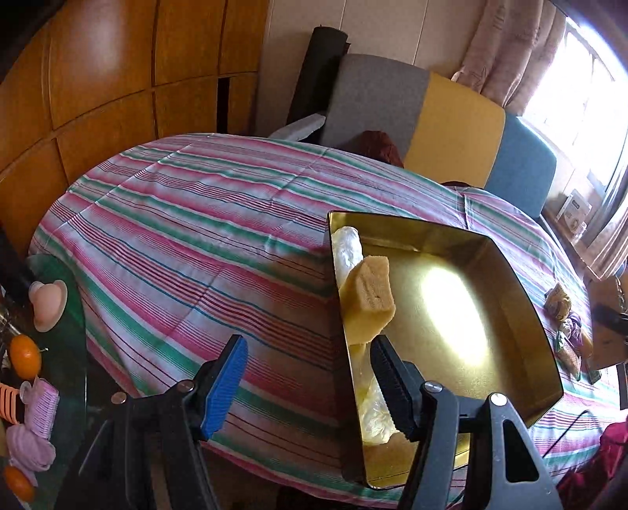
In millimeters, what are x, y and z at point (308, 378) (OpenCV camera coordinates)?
(-1, 89, 193)

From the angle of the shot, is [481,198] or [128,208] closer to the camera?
[128,208]

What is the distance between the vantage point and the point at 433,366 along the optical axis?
0.210 metres

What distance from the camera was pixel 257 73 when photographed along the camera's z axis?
38.11 inches

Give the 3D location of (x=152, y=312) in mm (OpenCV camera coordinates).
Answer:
(-159, 39, 207)

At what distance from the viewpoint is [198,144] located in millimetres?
501

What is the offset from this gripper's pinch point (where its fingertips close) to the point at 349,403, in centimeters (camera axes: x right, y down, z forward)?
(2.8, 5.5, 1.8)

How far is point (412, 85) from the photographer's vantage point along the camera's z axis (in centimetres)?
68.9

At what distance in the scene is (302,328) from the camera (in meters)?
0.225

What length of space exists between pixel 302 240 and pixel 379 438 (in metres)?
0.242

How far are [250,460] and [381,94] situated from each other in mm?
1122

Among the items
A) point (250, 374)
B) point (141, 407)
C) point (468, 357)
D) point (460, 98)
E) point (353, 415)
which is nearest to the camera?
point (141, 407)

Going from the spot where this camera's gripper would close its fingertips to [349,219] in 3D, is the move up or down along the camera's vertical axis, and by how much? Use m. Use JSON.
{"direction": "up", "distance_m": 0.099}

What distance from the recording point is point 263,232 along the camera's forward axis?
31.1 cm

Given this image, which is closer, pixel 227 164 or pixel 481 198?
pixel 227 164

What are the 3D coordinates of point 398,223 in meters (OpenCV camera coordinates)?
(0.115, -0.064, 0.293)

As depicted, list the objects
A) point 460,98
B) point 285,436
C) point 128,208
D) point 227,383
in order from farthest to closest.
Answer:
point 460,98 → point 128,208 → point 285,436 → point 227,383

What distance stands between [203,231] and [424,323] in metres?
0.297

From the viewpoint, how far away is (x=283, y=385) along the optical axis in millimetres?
185

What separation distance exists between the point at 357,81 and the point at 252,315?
102.5 cm

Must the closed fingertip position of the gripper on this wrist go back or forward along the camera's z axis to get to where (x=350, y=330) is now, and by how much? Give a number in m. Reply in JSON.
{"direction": "forward", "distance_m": 0.059}

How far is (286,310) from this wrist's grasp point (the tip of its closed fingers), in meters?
0.108

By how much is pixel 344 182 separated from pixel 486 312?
33.4 centimetres

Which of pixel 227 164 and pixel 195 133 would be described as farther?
pixel 195 133

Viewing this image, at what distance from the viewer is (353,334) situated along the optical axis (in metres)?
0.196

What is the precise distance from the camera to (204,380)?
78mm

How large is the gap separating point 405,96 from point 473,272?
83.6cm
